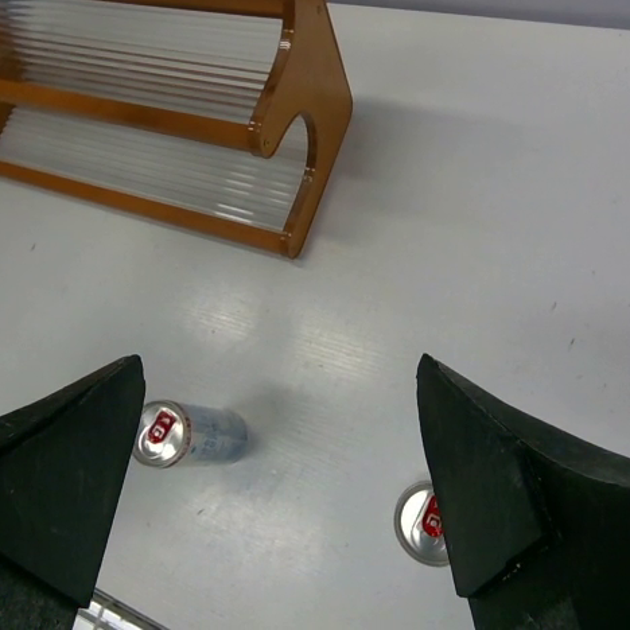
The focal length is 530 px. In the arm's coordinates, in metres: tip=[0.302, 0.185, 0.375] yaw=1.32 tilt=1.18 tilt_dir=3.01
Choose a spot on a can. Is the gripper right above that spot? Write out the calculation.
Can: at (175, 434)
Where the gripper would land: (406, 432)
Error right in the image ≈ -0.162 m
Error up in the image ≈ -0.005 m
Image right, in the arm's axes = (cos(yaw), sin(yaw)) = (cos(1.32), sin(1.32)) = (0.248, 0.969)
Image up, in the arm's axes = (-sin(yaw), cos(yaw)) = (-0.969, 0.248)
Move = error right × image right + error up × image up = -0.162 × (0.248, 0.969) + (-0.005) × (-0.969, 0.248) = (-0.035, -0.158) m
Target = tip + move = (0.302, 0.185) + (-0.035, -0.158) = (0.267, 0.027) m
Distance to move = √((-0.035)² + (-0.158)²) = 0.162 m
Lined up (within 0.02 m)? 0.162 ≥ 0.02, so no
